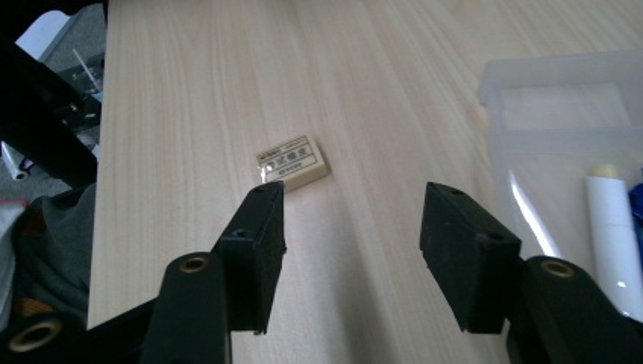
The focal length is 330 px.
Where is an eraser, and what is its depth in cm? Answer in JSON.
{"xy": [291, 161], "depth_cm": 16.6}
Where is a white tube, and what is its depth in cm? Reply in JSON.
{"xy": [611, 243], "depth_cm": 12.9}
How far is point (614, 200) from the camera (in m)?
0.14
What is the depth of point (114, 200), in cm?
18.8
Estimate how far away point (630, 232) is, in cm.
13.0
